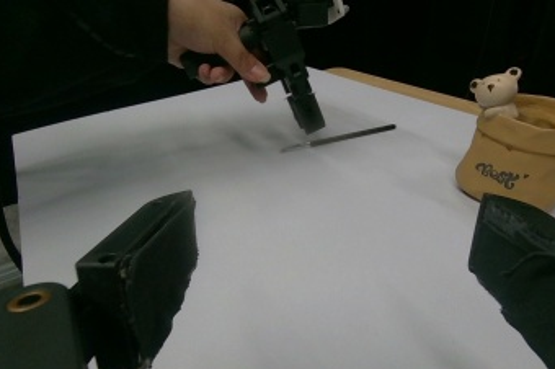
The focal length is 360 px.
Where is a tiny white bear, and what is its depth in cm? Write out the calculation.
Pixel: (493, 88)
Endpoints: (496, 74), (496, 115)
Apparent size = 115 − 74 = 41 px
Physical size ≈ 2.9 cm
Distance from the camera = focal length × physical size / apparent size = 360 × 2.9 / 41 = 25.5 cm
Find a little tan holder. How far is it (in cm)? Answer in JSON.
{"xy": [521, 162], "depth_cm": 25.6}
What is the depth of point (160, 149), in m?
0.43
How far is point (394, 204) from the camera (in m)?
0.31
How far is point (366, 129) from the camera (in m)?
0.43
